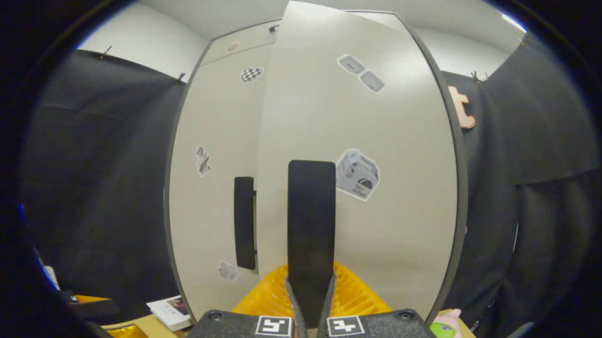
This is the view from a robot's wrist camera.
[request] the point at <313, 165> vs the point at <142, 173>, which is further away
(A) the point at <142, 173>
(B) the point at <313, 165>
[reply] A
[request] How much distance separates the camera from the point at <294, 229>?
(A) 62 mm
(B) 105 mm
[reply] B
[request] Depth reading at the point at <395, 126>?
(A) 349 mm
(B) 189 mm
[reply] B
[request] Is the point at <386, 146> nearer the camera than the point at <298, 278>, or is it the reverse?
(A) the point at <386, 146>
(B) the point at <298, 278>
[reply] B
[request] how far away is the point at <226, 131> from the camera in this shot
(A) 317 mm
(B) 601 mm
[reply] A
